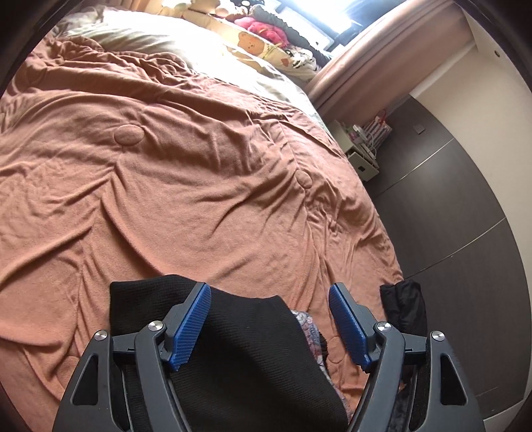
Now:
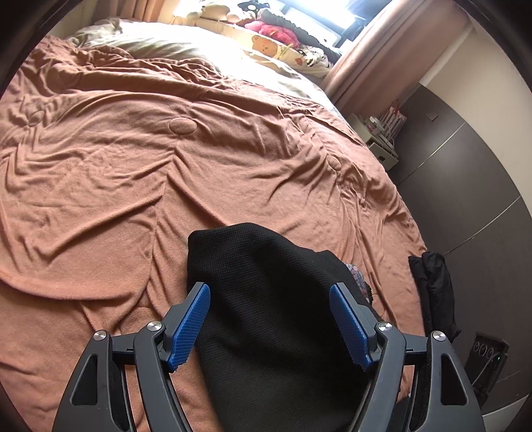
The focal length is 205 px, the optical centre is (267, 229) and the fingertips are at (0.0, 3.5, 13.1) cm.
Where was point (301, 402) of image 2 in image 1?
out of view
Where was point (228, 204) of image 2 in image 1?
[163, 238]
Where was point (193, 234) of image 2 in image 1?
[113, 285]
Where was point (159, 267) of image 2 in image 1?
[84, 315]
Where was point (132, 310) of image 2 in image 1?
[64, 359]
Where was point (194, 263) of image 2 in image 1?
[114, 319]
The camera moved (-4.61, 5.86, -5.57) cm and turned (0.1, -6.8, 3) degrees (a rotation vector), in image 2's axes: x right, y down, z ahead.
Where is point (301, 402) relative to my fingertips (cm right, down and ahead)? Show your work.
Same point in image 1: out of view, so can't triangulate
Depth by eye: about 16.1 cm
Right of the camera: about 3.7 cm
Down from the camera: about 18.8 cm
From the fingertips = (right, down, depth) - fingertips = (3.7, 18.8, 16.1) - (0.0, 3.5, 13.1) = (3.7, 15.3, 3.0) cm
Between the fingers? no
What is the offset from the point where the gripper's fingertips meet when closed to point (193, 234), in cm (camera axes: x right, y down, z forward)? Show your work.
Same point in image 1: (113, 285)
Lens distortion: too large to triangulate
Depth by eye: about 23.4 cm
Right of the camera: about -8.9 cm
Down from the camera: about 0.5 cm
From the fingertips = (right, down, depth) - fingertips = (-8.9, 0.5, 23.4) - (0.0, 3.5, 13.1) = (-8.9, -3.0, 10.3) cm
Between the fingers? no
